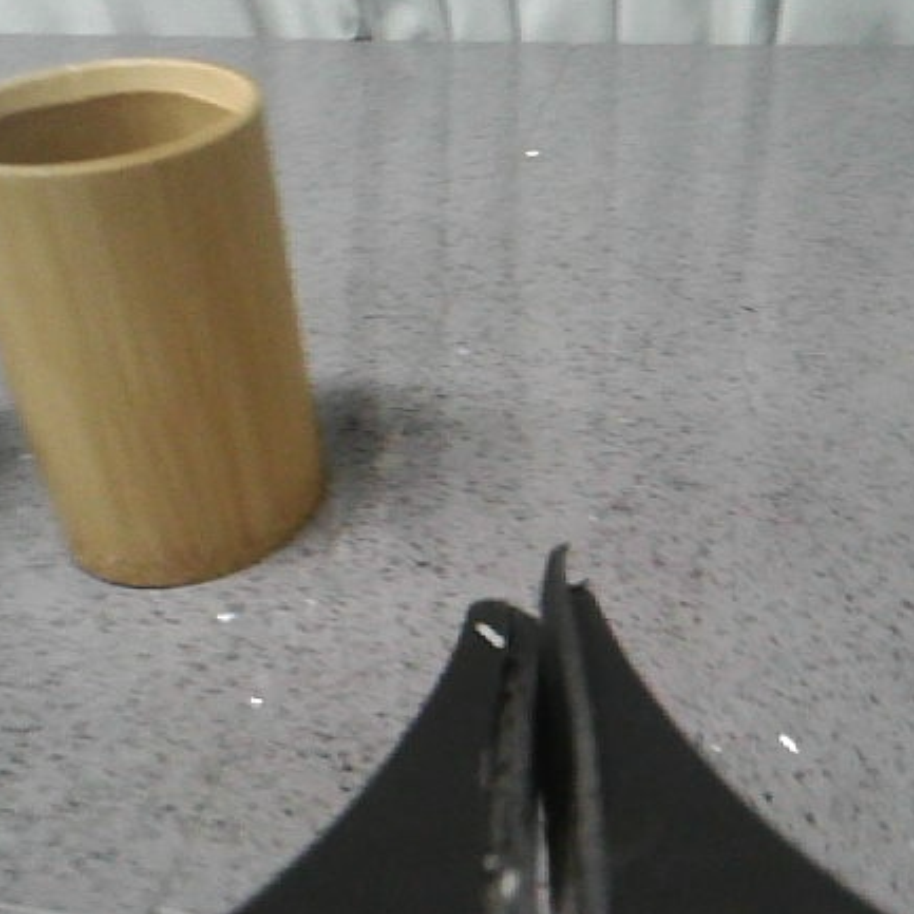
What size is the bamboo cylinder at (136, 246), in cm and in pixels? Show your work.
Real size ~ 15.0 cm
Endpoints: (72, 66), (249, 561)
Size in the image = sqrt((249 - 72)**2 + (561 - 66)**2) = 526 px
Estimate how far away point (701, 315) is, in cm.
41.8
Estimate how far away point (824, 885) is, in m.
0.06
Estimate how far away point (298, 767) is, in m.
0.25
